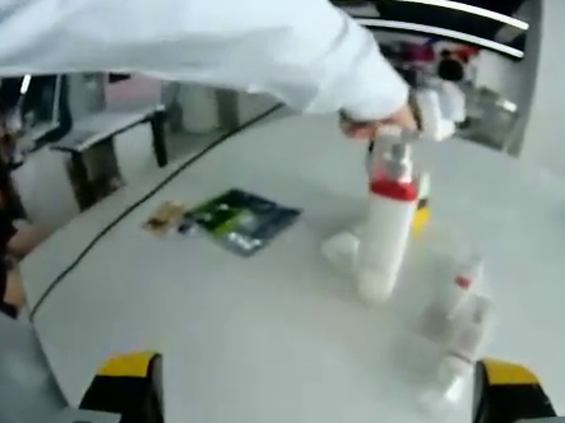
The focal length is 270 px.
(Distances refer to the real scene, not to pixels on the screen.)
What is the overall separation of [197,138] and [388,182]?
3460 mm

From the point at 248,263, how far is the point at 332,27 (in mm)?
256

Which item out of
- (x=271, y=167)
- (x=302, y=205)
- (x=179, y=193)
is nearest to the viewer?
(x=302, y=205)

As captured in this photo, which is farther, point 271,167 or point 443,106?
point 271,167

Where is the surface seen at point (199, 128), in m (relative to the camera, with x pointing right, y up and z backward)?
(-1.126, 1.123, -3.404)

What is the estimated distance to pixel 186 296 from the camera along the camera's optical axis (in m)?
0.267

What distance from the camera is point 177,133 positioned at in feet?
11.629

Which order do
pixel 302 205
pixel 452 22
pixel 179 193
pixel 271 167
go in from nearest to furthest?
pixel 302 205 < pixel 179 193 < pixel 271 167 < pixel 452 22

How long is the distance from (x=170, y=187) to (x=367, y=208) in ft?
1.359

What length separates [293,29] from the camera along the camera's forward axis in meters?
0.156

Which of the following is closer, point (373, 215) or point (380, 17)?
point (373, 215)

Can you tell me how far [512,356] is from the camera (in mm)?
164

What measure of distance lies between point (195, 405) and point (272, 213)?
0.277 metres

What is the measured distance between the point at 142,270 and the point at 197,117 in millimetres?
3447

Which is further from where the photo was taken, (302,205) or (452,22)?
(452,22)

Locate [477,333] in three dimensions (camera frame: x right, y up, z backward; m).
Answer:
(0.165, -0.103, -0.170)

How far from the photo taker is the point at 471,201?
425mm

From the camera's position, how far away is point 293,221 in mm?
375

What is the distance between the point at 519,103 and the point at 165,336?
3.344 meters

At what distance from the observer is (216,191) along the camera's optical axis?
1.548ft

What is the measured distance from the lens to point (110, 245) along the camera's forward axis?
13.82 inches

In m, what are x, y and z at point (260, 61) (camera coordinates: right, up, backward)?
(-0.018, 0.105, -0.169)

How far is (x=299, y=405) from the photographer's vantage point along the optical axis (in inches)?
6.51
